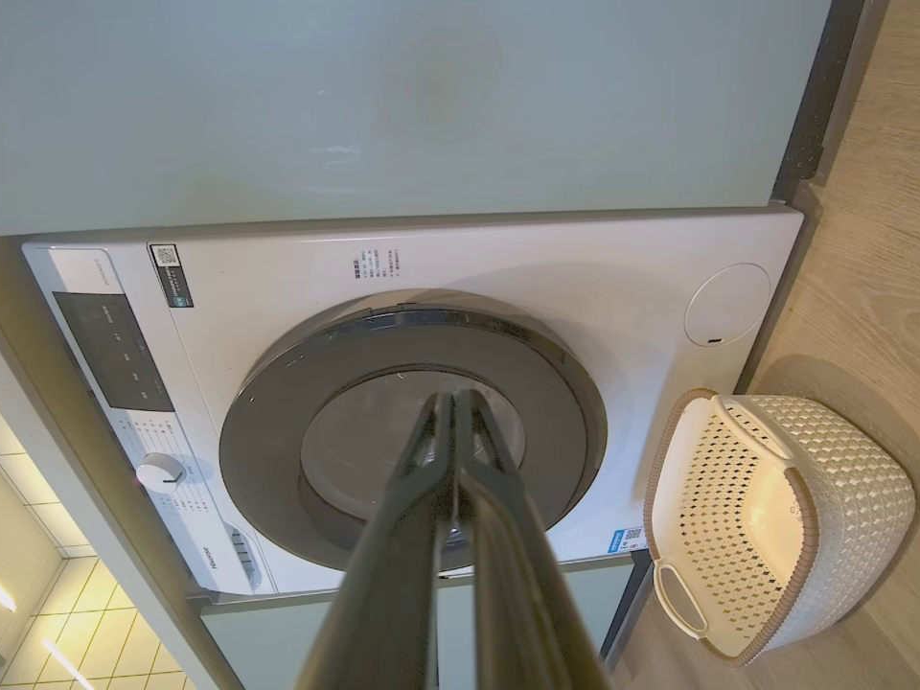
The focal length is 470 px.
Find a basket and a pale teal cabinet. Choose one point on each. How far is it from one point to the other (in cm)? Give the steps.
Basket: at (845, 478), depth ≈ 42.3 cm
Pale teal cabinet: at (329, 95), depth ≈ 39.9 cm
Difference across the image ≈ 58.0 cm
Depth difference = 42.3 − 39.9 = 2.4 cm
Distance = √(difference across the image² + depth difference²) = √(58.0² + 2.4²) = 58.0 cm
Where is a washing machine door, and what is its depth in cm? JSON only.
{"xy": [279, 421], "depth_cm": 55.1}
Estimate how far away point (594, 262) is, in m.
0.517
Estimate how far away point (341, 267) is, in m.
0.479
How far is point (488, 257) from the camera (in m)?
0.497
